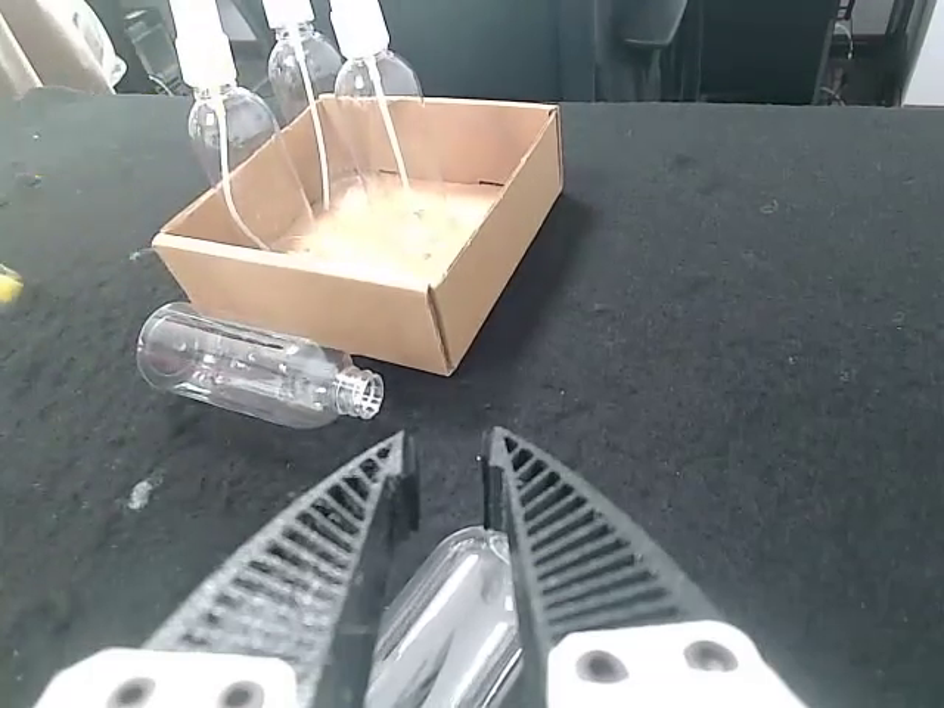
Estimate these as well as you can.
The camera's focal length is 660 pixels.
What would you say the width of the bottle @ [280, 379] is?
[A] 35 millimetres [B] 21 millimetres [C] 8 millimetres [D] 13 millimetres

[A]

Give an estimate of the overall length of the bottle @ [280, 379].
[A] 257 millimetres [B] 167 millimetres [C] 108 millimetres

[C]

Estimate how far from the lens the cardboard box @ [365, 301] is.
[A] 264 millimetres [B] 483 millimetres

[A]

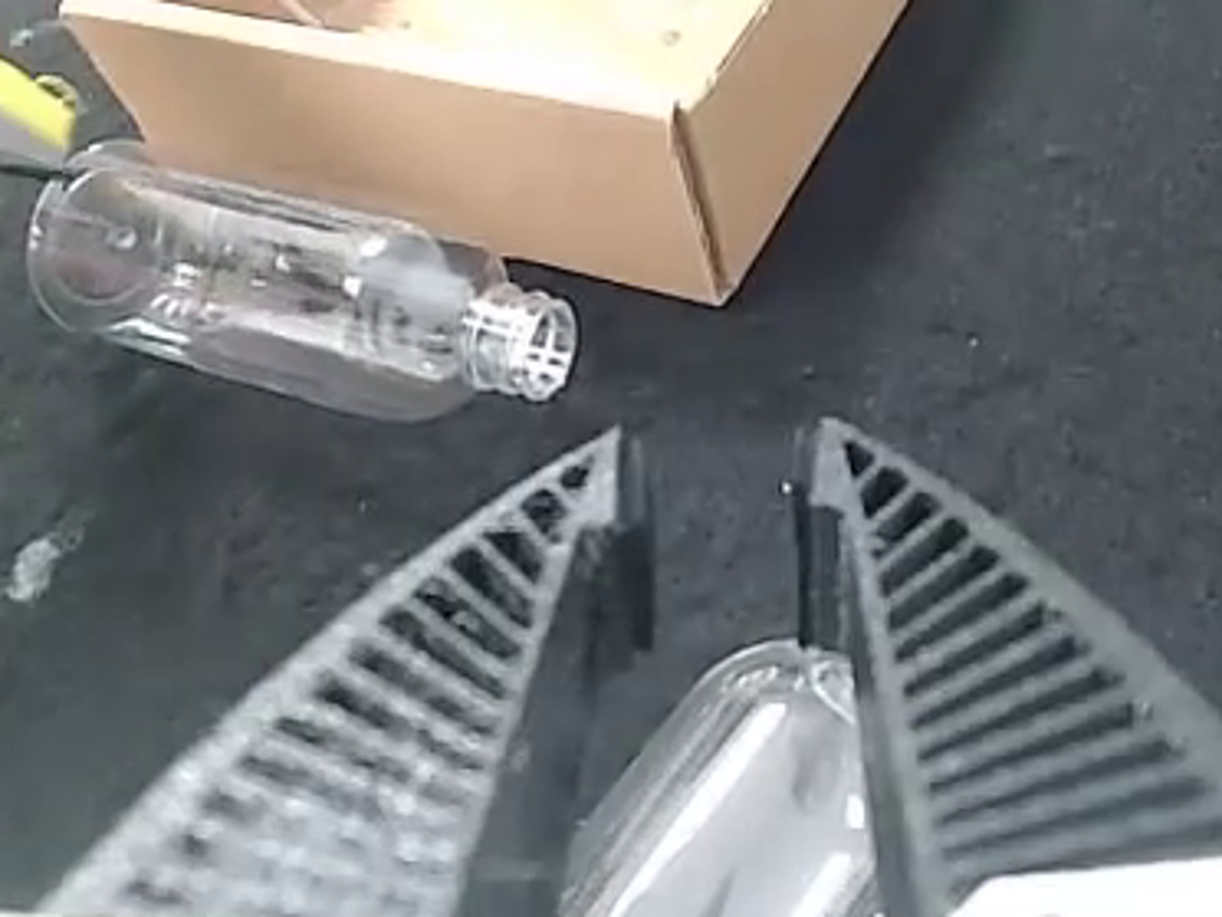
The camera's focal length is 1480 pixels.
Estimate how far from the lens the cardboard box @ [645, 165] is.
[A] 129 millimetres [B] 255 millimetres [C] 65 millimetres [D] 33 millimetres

[B]

